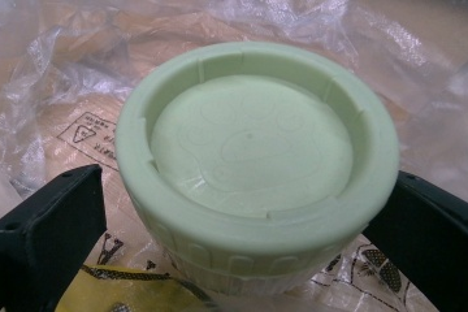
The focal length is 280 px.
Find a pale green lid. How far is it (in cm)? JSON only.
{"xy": [256, 139], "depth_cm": 8.8}
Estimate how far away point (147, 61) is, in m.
0.218
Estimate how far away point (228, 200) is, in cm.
7.6
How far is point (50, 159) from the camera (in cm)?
16.5
